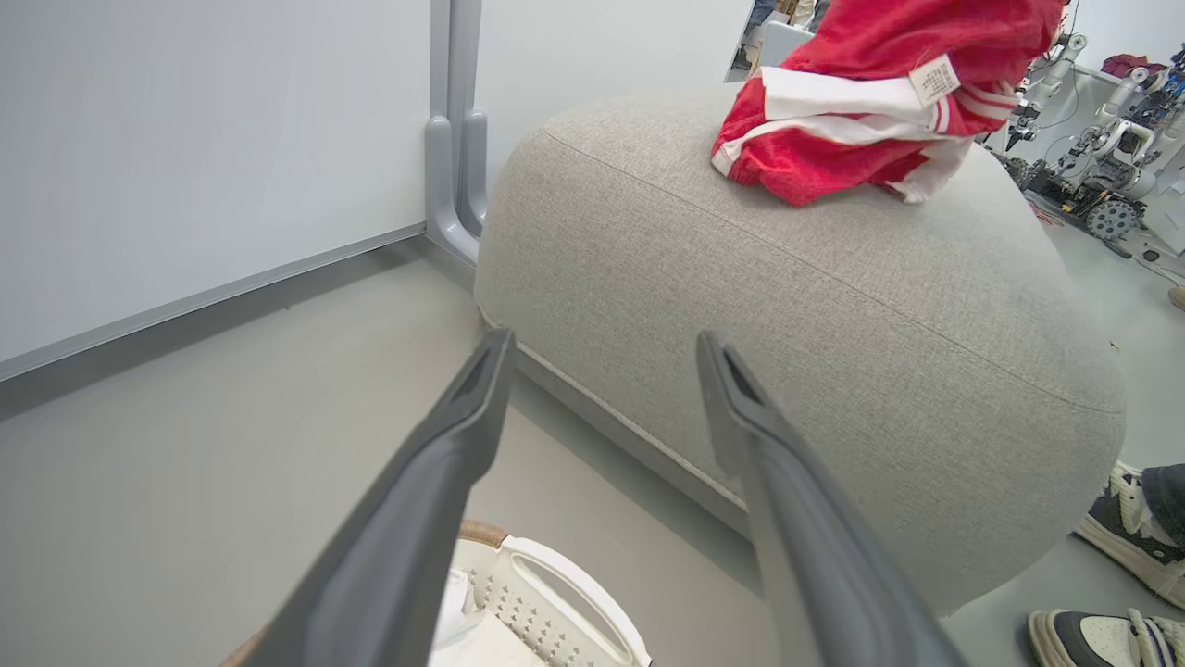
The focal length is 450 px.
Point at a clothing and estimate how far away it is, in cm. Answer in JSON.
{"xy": [861, 110], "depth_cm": 30.8}
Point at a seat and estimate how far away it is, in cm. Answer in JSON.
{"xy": [787, 305], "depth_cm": 31.8}
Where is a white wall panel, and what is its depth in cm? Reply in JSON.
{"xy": [186, 167], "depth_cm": 40.9}
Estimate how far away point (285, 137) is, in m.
0.47
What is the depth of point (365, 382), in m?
0.53
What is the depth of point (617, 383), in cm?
42.0
